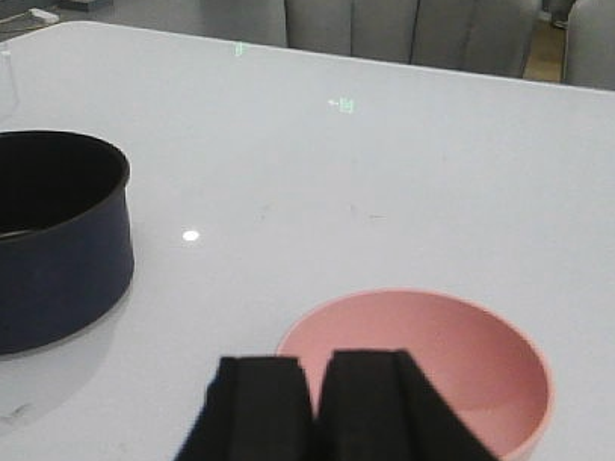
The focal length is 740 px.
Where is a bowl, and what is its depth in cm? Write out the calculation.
Pixel: (491, 375)
Opposite edges: (295, 324), (550, 402)
Size in the image = √((550 − 295)² + (402 − 324)²) = 267 px
Physical size ≈ 13.1 cm
Depth = focal length × physical size / size in the image = 740 × 13.1 / 267 = 36.3 cm
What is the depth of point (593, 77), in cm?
120.5
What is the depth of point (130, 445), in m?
0.40
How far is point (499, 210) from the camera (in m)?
0.63
